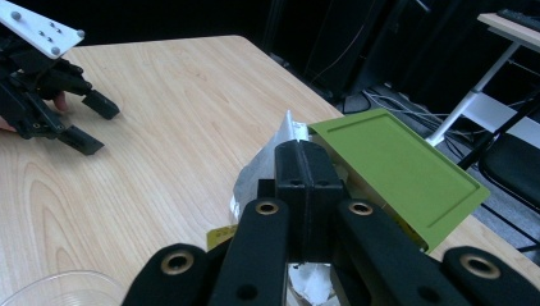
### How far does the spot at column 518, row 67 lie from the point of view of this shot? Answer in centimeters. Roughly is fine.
Maybe 148 cm.

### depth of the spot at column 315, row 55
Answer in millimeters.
Around 1649 mm.

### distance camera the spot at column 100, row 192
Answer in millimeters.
Somewhere near 298 mm.

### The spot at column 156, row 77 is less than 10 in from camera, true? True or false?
False.

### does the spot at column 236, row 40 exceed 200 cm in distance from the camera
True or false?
False.

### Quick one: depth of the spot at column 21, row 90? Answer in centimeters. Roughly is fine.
About 27 cm.

